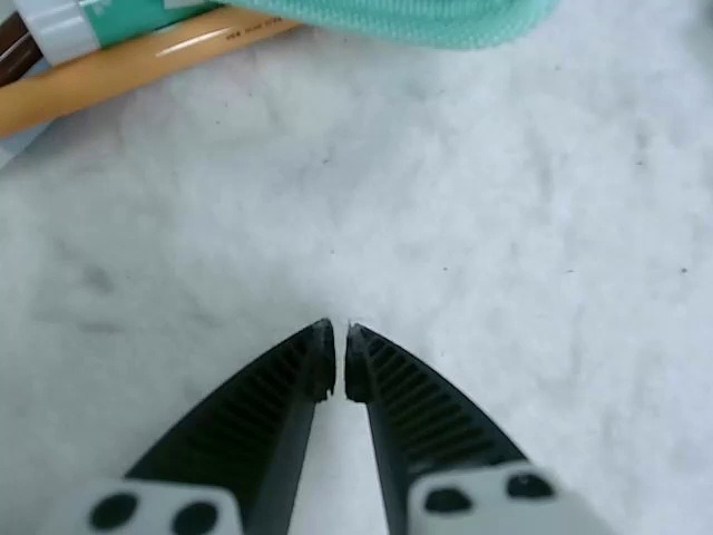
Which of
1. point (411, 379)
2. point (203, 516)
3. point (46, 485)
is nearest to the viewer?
point (203, 516)

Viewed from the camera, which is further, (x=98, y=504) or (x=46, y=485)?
(x=46, y=485)

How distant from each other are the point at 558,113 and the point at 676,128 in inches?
1.57

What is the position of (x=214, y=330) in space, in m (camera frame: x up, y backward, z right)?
(-0.018, -0.148, -0.045)

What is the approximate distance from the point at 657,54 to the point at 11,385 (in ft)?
0.735

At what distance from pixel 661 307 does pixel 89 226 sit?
0.176 meters

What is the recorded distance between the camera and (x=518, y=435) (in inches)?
6.00

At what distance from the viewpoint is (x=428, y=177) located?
157mm

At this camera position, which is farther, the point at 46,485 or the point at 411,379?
the point at 46,485

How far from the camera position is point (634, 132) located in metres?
0.164

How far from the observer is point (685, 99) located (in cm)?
16.6

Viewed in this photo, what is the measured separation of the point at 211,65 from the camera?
0.155 m

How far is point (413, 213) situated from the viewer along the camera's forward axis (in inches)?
6.14

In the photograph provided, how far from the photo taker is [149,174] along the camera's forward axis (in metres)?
0.151

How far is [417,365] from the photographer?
0.118 m

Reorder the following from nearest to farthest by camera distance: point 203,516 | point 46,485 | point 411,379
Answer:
1. point 203,516
2. point 411,379
3. point 46,485

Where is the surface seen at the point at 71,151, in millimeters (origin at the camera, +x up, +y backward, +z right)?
(35, -150, -88)

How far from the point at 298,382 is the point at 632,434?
0.108 metres

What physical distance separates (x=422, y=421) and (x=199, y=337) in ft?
0.255

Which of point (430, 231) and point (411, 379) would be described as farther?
point (430, 231)

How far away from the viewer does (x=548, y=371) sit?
0.154m

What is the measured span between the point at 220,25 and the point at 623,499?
0.177m

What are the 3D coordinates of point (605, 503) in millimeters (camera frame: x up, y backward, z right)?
(-71, -152, 72)
